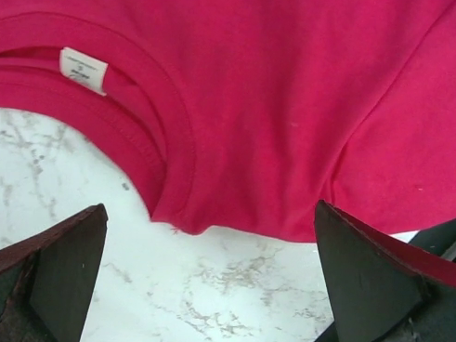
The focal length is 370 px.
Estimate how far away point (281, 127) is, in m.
0.23
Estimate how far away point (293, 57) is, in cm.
21.6
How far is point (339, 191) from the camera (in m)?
0.23
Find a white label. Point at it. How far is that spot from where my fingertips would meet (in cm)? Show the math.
Where the fingertips would meet: pixel (208, 211), depth ≈ 14.9 cm
White label: pixel (80, 67), depth ≈ 22.2 cm
Forward = object depth - fingertip depth = 22.2 - 14.9 = 7.3 cm
Right of the fingertips ≈ -7.9 cm
Down from the fingertips ≈ -7.9 cm
Straight-line distance = sqrt(forward^2 + right^2 + down^2) = sqrt(7.3^2 + (-7.9)^2 + (-7.9)^2) = 13.3 cm
